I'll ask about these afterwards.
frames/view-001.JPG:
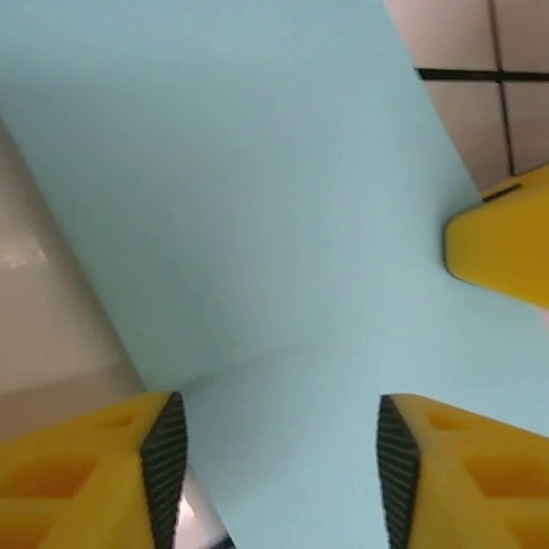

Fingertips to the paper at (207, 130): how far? approx. 0.058 meters
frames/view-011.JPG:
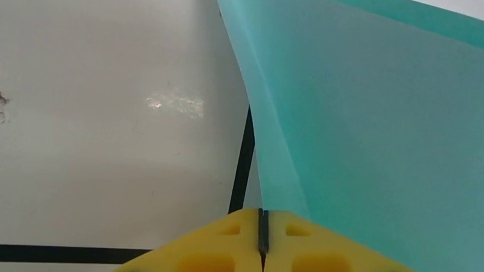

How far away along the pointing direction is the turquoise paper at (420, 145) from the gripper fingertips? approx. 0.040 meters
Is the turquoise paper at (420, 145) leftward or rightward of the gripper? right
